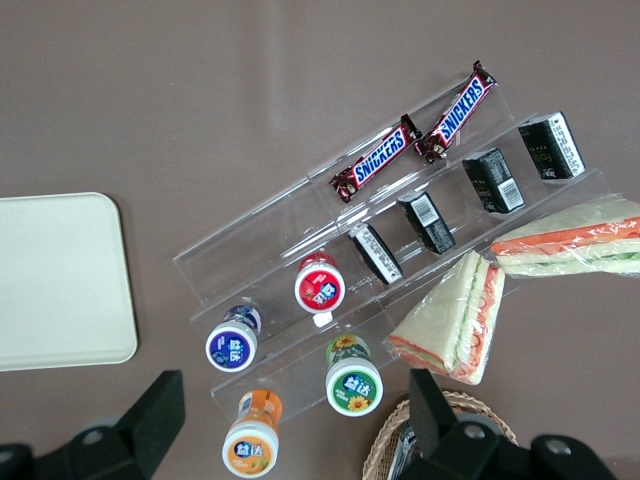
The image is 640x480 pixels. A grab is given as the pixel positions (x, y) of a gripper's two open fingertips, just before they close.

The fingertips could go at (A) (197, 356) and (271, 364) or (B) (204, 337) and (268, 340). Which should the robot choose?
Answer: B

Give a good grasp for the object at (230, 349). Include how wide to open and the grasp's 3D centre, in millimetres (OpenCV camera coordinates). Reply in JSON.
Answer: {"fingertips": [[207, 324], [264, 353]], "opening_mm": 76, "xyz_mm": [-105, 117, 457]}

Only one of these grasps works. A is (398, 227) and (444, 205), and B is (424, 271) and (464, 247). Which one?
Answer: A

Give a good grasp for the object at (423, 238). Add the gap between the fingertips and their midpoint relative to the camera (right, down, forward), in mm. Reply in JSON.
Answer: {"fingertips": [[406, 232], [442, 209]], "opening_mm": 51, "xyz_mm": [121, -24, 468]}

